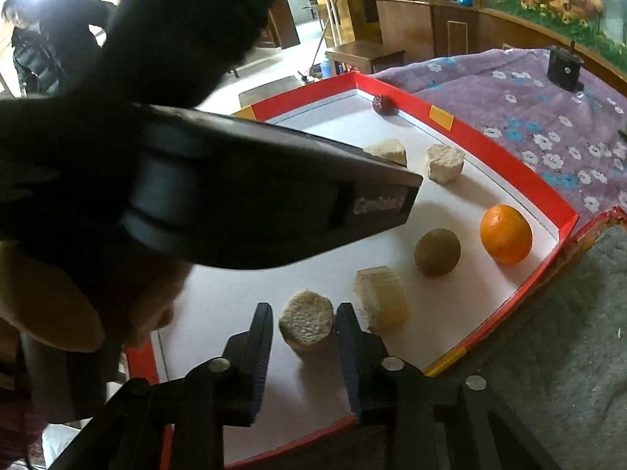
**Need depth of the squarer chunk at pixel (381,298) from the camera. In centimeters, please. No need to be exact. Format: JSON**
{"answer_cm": 11}

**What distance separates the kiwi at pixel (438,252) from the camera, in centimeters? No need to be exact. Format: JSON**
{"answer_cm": 12}

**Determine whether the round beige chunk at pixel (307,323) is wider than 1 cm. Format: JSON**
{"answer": true}

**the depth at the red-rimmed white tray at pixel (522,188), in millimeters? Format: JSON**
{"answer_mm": 142}

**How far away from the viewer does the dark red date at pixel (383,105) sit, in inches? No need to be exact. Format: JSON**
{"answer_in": 9}

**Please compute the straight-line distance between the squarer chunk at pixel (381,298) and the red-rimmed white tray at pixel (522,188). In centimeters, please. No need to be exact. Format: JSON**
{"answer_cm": 14}

